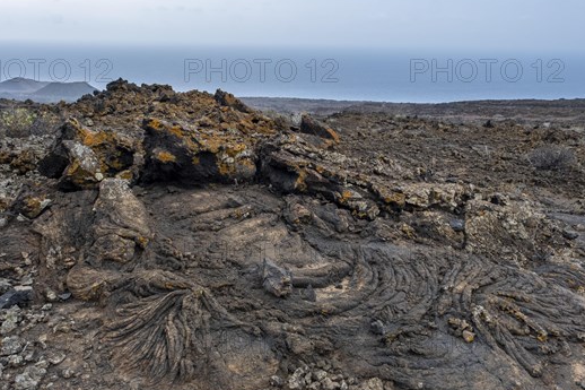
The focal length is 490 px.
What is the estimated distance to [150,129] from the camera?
8.89 meters

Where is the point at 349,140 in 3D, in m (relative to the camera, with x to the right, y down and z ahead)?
(1.98, -1.88, 16.90)

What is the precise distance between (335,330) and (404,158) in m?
10.2

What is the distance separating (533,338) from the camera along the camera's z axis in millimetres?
6520

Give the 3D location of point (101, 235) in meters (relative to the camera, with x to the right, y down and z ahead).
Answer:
(-2.85, 0.60, 7.28)

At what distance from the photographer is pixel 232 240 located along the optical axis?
7630mm

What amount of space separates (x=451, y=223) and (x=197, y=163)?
4.56 meters

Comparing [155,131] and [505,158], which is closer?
[155,131]

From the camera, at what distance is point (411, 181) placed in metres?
9.66

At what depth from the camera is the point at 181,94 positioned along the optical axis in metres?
16.9

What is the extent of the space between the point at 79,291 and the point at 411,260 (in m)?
4.85

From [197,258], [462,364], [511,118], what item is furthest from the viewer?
[511,118]

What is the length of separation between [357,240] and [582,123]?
96.7 ft

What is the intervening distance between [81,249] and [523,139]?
18.8m

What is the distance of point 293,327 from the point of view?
20.4 ft

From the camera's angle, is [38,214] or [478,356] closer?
[478,356]

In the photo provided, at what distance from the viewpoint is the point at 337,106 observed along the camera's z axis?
55.5 m

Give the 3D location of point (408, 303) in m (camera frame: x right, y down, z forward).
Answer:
(1.60, 1.50, 6.76)

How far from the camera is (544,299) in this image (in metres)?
7.32

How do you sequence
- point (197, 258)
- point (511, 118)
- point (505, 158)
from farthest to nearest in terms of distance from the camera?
point (511, 118) → point (505, 158) → point (197, 258)

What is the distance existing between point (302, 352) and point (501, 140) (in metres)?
17.3

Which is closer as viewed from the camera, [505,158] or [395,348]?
[395,348]

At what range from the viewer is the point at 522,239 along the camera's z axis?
8790 mm
